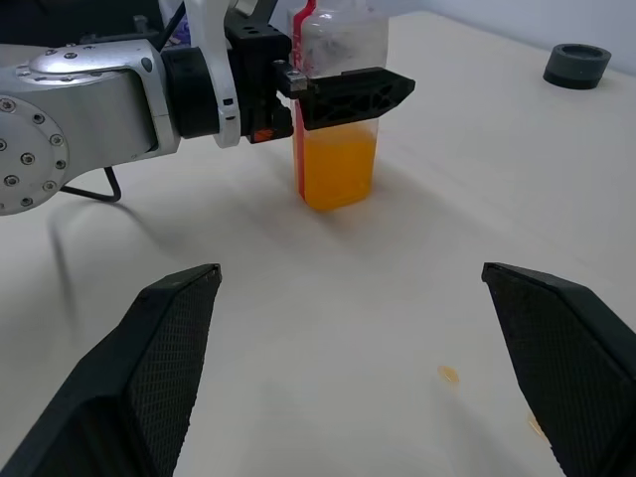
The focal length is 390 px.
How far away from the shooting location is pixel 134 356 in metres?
0.06

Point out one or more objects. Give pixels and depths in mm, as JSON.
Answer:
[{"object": "drink", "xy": [336, 169], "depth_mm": 280}]

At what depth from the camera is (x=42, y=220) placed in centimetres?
29.1

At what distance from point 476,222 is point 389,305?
0.11m

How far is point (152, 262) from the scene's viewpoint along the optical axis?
26.1cm

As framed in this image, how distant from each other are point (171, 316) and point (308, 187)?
226 millimetres

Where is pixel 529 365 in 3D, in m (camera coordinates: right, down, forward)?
(0.046, 0.027, 0.083)

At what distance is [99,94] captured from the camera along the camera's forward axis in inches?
7.47

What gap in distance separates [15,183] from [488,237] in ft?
0.93

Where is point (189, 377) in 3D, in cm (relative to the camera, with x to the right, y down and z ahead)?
(-2.6, 2.9, 8.0)

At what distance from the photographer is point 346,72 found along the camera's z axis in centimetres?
22.9

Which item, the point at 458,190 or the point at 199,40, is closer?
the point at 199,40

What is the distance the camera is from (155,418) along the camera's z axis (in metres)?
0.06

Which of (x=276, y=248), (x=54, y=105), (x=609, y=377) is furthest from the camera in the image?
(x=276, y=248)

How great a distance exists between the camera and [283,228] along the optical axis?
28.7 cm

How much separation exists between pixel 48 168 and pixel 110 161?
0.03 metres

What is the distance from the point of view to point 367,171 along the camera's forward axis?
0.30m

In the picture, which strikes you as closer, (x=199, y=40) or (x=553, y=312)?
(x=553, y=312)
